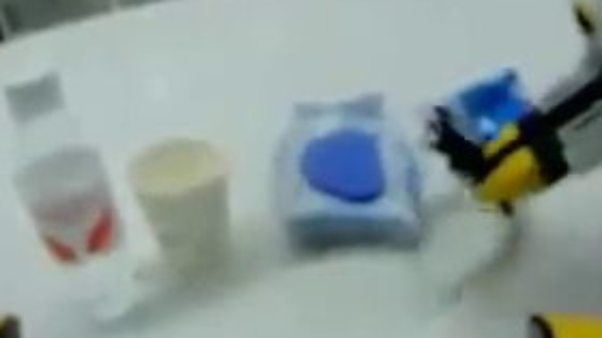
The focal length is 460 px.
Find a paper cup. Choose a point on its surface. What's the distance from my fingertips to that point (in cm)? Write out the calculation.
Where the fingertips would meet: pixel (263, 309), depth: about 12.4 cm
Paper cup: pixel (179, 177), depth: about 30.3 cm
Forward = object depth - fingertip depth = 30.3 - 12.4 = 17.9 cm
Right of the fingertips: about -6.0 cm
Down from the fingertips: about -2.0 cm
Straight-line distance = sqrt(forward^2 + right^2 + down^2) = sqrt(17.9^2 + (-6.0)^2 + (-2.0)^2) = 19.0 cm
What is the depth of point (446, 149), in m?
0.300
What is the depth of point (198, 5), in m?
1.085
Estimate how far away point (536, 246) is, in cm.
31.7
